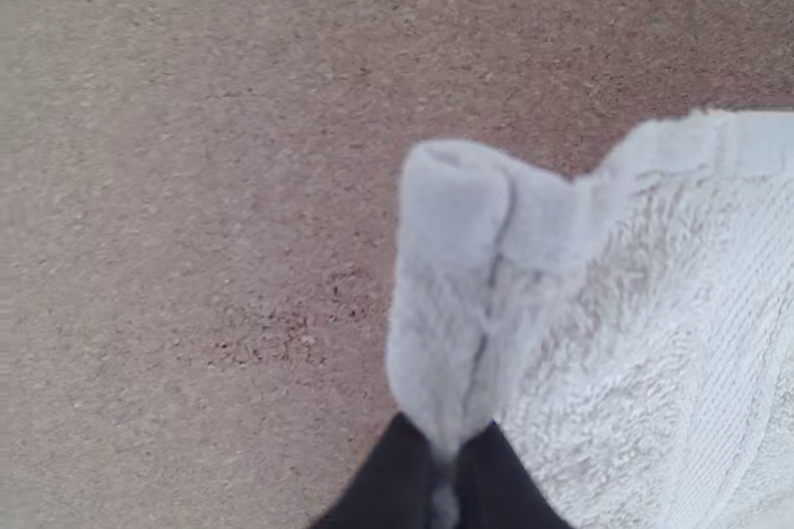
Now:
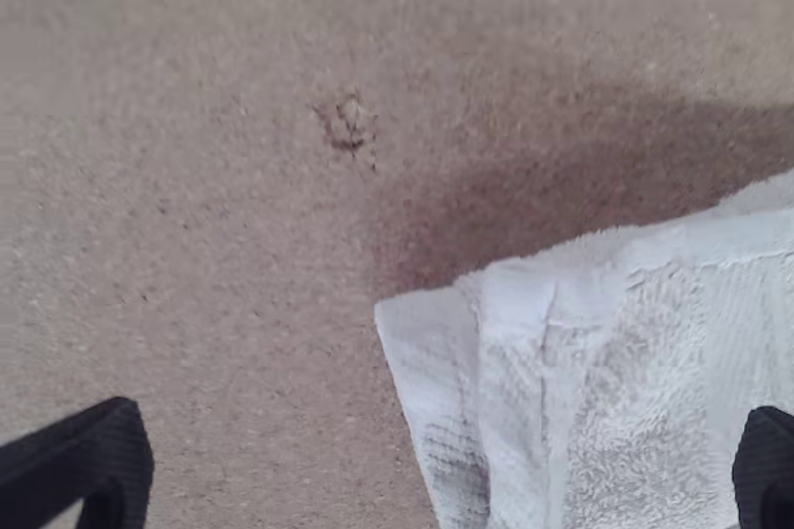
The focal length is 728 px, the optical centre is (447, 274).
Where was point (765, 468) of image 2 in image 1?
on the gripper
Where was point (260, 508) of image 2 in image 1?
out of view
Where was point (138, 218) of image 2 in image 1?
out of view
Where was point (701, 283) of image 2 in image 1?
moved
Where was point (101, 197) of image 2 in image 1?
out of view
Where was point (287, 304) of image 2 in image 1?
out of view
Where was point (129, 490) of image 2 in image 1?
on the gripper
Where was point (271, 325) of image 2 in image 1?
out of view
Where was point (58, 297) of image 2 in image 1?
out of view
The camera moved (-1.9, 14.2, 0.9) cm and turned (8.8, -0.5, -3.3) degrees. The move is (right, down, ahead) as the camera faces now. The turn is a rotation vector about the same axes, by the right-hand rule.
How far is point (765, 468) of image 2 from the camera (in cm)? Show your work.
In image 1: it moves with the camera, so can't triangulate
Depth: about 7.7 cm
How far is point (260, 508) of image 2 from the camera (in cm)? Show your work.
In image 1: out of view, so can't triangulate
Depth: about 17.6 cm
